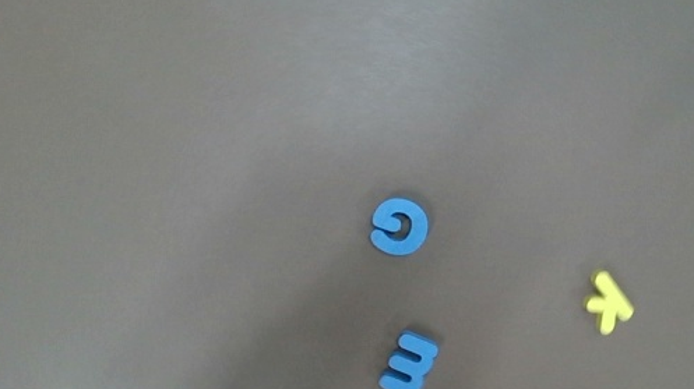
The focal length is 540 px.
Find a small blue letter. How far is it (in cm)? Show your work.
Pixel: (386, 219)
Endpoints: (372, 224), (428, 229)
Span in pixels = √((428 − 372)² + (229 − 224)²) = 56 px
Actual span ≈ 3.0 cm
Depth = focal length × actual span ÷ span in pixels = 540 × 3.0 ÷ 56 = 28.9 cm
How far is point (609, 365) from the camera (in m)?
0.333
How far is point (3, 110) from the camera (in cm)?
27.5
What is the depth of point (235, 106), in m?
0.283
